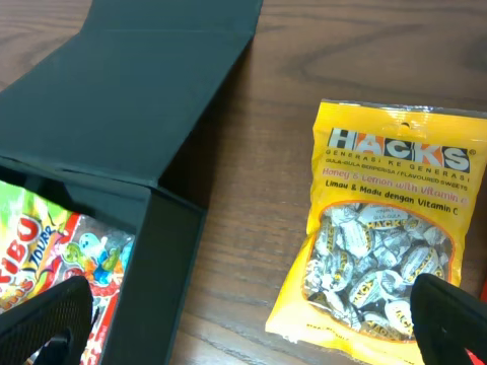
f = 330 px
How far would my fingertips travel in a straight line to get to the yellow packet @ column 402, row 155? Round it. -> about 7 inches
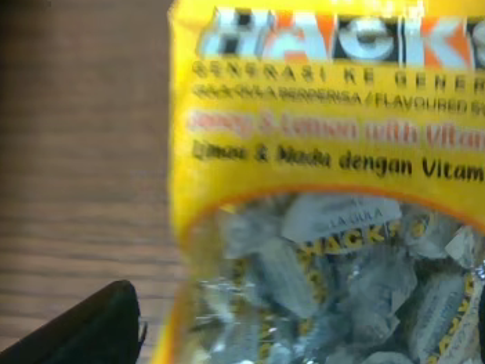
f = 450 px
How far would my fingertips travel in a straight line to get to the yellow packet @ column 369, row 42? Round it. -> about 3 inches
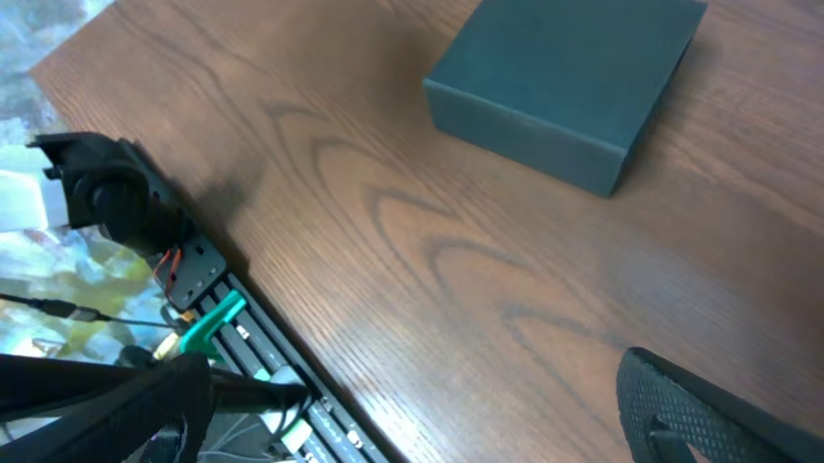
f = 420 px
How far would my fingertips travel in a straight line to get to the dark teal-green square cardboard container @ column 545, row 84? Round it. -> about 14 inches
